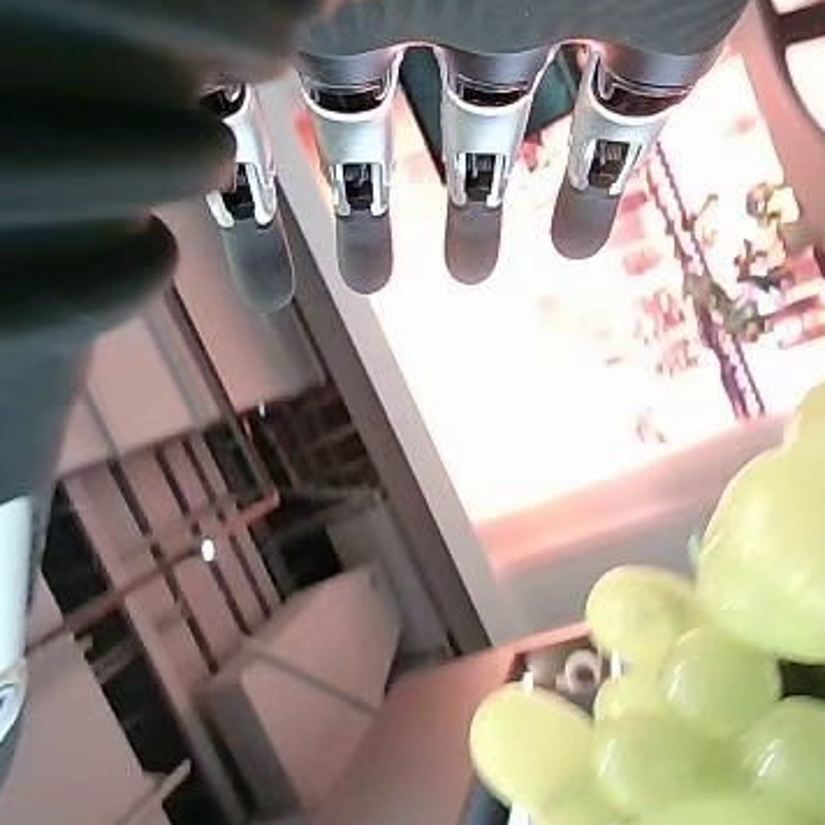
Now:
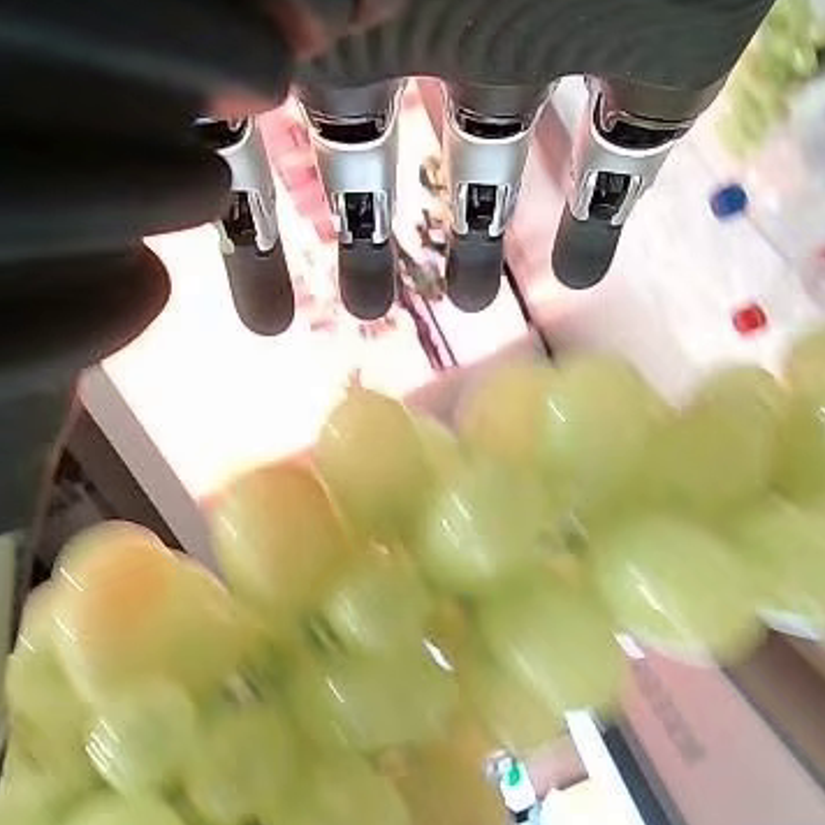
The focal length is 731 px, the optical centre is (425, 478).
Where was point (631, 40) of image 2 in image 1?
on the gripper
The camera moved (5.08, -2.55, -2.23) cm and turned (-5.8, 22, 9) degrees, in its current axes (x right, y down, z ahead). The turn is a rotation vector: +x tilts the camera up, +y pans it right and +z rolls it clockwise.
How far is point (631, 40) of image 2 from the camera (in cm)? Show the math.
In image 1: it moves with the camera, so can't triangulate
Estimated depth ≈ 9.4 cm
